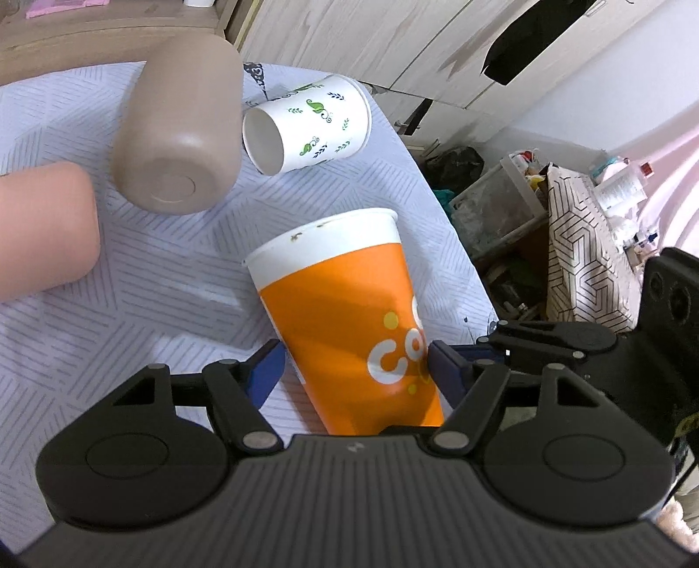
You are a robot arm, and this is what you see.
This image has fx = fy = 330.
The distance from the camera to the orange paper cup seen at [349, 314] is 137 mm.
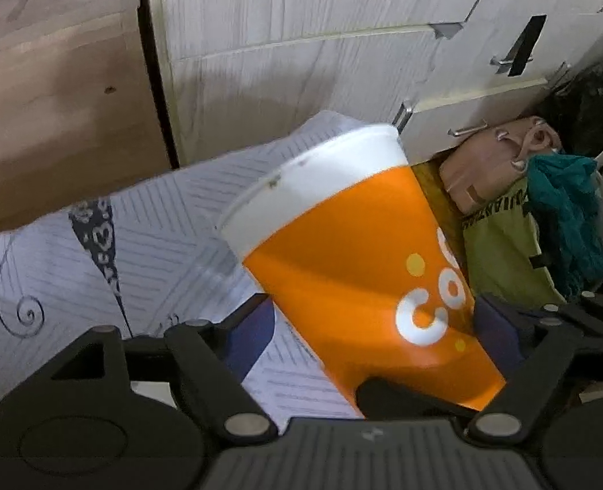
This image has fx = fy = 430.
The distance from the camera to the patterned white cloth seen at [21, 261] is 193 mm.
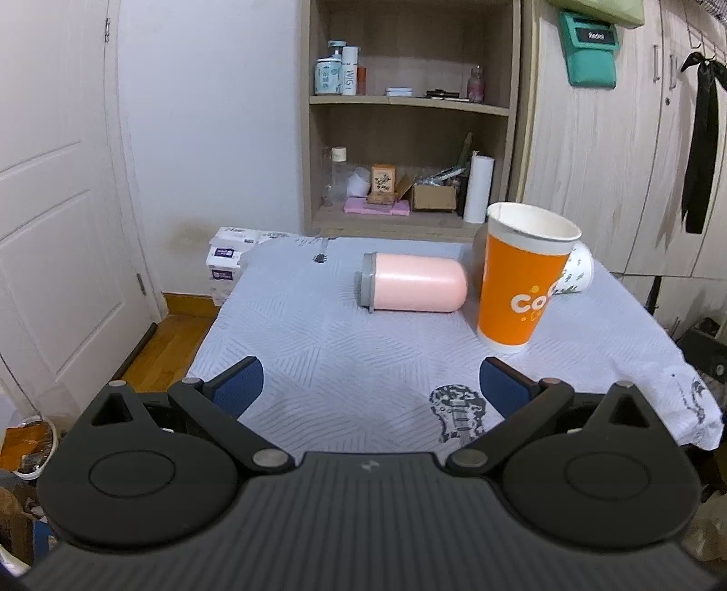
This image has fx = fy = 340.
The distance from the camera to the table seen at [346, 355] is 318 mm.
